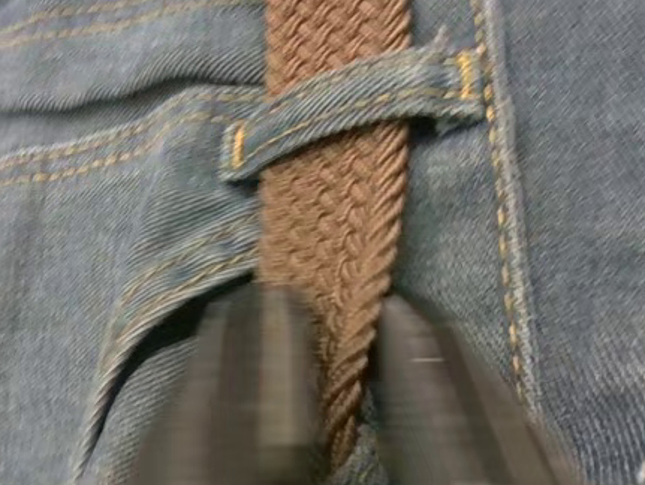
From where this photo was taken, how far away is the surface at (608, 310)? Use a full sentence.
The surface at (608, 310) lies at roughly 9.1 centimeters from the camera.
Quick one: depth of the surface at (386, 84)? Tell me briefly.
The surface at (386, 84) is at a depth of 10.2 centimeters.
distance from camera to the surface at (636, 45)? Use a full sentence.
The z-distance from the camera to the surface at (636, 45) is 9.9 centimeters.
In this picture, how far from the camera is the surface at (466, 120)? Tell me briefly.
The depth of the surface at (466, 120) is 10.1 centimeters.
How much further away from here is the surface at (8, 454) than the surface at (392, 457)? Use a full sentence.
From the camera, the surface at (8, 454) is more distant than the surface at (392, 457) by 4.3 centimeters.
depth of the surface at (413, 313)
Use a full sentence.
The surface at (413, 313) appears at a camera distance of 8.1 centimeters.
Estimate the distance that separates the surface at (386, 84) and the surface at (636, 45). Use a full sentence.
The surface at (386, 84) and the surface at (636, 45) are 4.1 centimeters apart.
